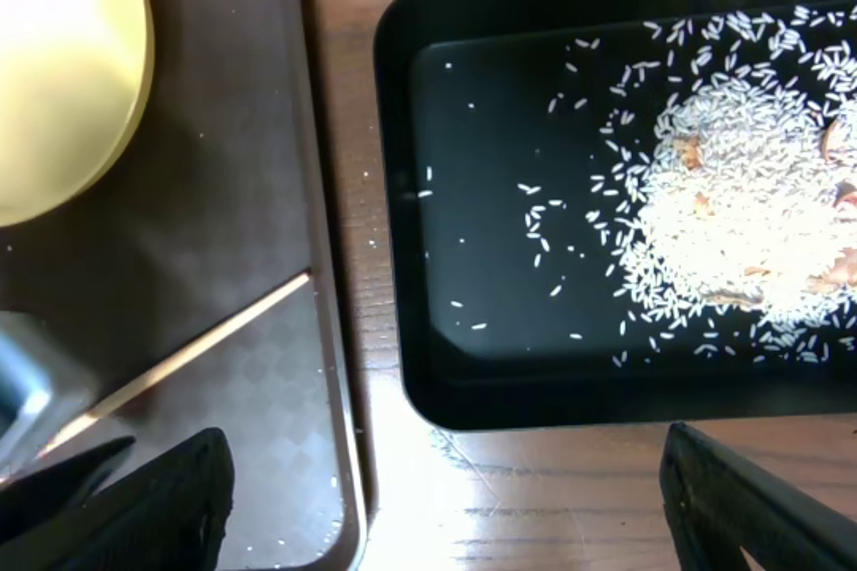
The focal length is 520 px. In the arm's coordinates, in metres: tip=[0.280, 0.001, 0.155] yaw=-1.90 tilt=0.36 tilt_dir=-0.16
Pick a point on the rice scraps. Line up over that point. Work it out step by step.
Rice scraps: pixel (743, 189)
Spot straight below the gripper: (459, 328)
Gap right in the picture ≈ 0.132 m
Gap up in the picture ≈ 0.068 m
Picture right, in the arm's axes = (cos(yaw), sin(yaw)) = (cos(-1.90), sin(-1.90)) = (-0.323, -0.946)
Picture up, in the arm's axes = (-sin(yaw), cos(yaw)) = (0.946, -0.323)
Move = gap right × picture right + gap up × picture up = 0.132 × (-0.323, -0.946) + 0.068 × (0.946, -0.323) = (0.022, -0.147) m
Goal = tip + move = (0.280, 0.001) + (0.022, -0.147) = (0.302, -0.146) m
Distance to move = √(0.022² + (-0.147)²) = 0.149 m
Lined up before moving (within 0.02 m)? 0.149 ≥ 0.02, so no
